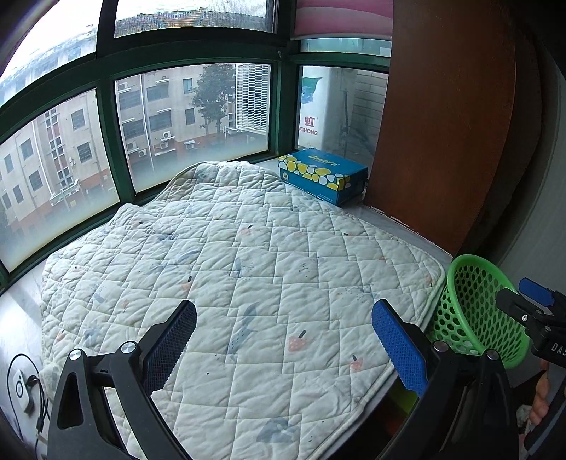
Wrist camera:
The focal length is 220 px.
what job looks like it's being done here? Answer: it's hard to say for sure, but it may be tidying or handling things around the quilted surface, with nothing in the grippers yet.
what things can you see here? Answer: there's a white quilted cover, a blue and yellow box, a green basket, a brown panel, big windows, some cables and black gripper fingers.
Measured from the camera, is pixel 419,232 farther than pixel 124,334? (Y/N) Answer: Y
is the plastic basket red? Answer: no, the basket is green.
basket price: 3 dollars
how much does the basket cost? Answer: the basket costs 3 dollars.
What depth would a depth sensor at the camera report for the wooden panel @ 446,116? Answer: 30.6 cm
